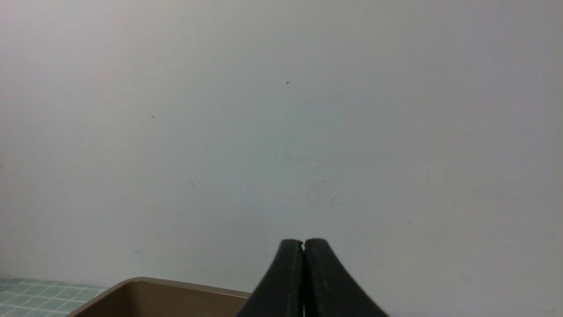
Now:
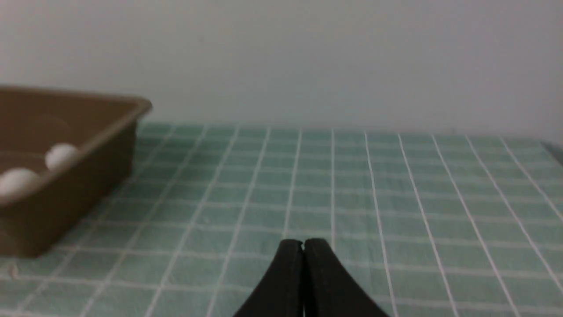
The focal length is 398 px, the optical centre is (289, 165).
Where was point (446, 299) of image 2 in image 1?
out of view
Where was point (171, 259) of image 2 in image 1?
out of view
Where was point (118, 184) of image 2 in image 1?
out of view
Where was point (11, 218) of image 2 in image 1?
out of view
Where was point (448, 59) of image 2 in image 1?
[547, 269]
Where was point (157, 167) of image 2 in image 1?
out of view
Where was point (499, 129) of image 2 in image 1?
out of view
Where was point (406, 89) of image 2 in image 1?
[510, 294]
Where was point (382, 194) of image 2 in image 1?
out of view
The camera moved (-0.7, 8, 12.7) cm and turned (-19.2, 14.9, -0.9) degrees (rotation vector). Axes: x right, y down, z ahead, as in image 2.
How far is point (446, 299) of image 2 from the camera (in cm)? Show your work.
Match in image 1: out of view, so can't triangulate
Depth ≈ 32.5 cm
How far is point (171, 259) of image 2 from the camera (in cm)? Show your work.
Match in image 1: out of view, so can't triangulate
Depth ≈ 36.1 cm
